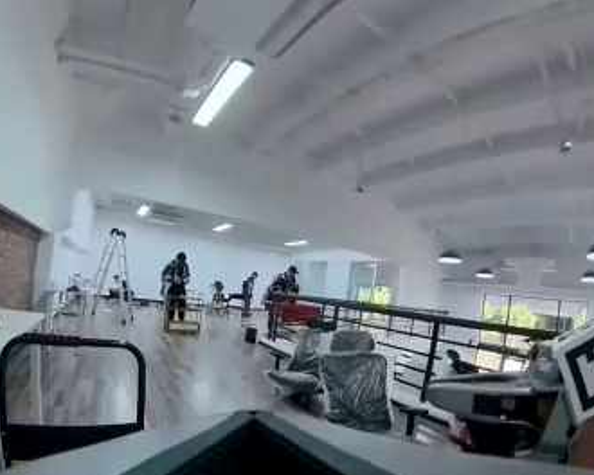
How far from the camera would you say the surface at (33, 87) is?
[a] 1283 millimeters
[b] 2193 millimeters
a
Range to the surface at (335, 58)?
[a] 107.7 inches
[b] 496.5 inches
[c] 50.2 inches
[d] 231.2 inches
a
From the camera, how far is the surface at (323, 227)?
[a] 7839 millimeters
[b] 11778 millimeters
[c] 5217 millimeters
c
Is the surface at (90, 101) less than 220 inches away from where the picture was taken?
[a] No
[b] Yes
b
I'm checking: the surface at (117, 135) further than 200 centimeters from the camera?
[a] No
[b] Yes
b
